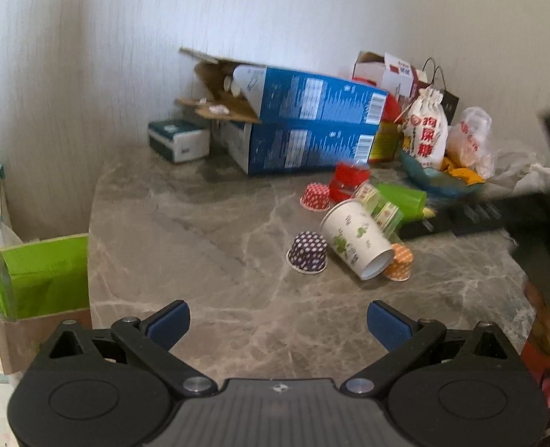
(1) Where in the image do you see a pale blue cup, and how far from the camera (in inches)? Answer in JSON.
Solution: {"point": null, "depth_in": null}
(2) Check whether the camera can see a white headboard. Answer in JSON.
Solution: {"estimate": false}
